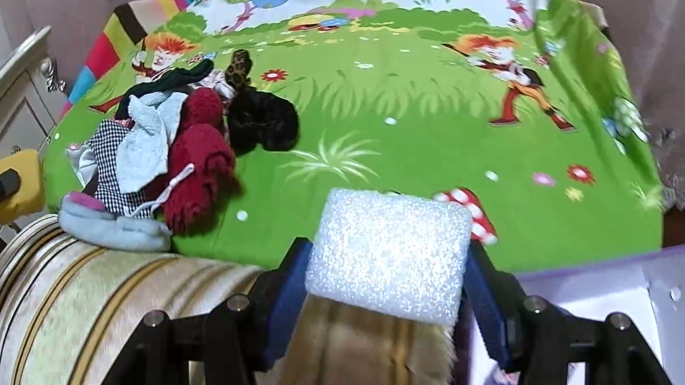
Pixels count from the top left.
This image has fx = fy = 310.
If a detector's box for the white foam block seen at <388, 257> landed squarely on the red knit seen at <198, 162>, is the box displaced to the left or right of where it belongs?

left

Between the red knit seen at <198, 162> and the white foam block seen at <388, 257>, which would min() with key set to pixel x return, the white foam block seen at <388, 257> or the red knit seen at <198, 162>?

the red knit

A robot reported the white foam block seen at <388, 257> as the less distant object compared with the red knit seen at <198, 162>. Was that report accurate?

yes

